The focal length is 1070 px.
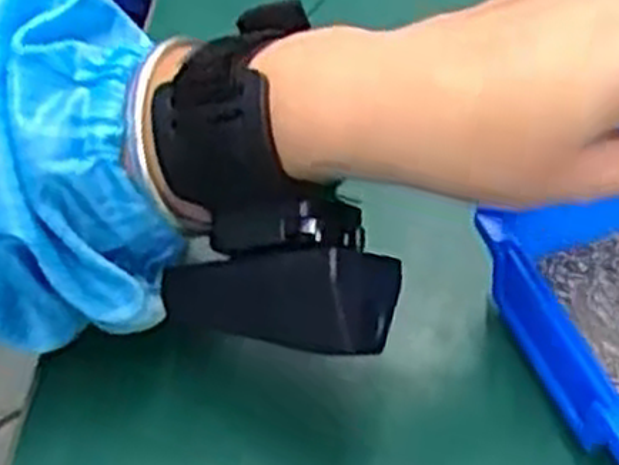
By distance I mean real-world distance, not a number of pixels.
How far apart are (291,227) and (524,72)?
83mm

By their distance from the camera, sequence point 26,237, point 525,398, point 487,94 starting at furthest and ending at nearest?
point 525,398
point 26,237
point 487,94

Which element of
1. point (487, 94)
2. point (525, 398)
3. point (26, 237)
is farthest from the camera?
point (525, 398)

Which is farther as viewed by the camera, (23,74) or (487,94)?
(23,74)

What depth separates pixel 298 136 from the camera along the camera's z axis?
29.0cm

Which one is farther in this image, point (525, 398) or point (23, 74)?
point (525, 398)

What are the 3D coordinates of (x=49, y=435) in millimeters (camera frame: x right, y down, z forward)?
(-81, 64, 353)

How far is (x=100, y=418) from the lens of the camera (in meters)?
0.357

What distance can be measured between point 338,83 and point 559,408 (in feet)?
0.431

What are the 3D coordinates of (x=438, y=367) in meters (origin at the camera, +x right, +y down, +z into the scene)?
(0.044, 0.046, 0.365)

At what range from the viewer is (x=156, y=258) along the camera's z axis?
348 mm

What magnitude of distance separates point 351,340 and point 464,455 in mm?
67

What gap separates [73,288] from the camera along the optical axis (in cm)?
32.4

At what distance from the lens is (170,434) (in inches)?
14.01

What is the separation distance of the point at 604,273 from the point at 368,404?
0.094m

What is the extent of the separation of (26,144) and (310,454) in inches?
5.25

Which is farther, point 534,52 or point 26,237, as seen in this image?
point 26,237

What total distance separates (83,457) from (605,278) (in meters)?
0.183

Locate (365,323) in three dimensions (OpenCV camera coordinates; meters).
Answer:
(0.017, 0.026, 0.310)

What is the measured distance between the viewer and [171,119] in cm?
29.9

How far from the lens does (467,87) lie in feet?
0.898

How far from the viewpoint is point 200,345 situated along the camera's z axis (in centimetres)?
37.3

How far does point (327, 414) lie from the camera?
36.2cm
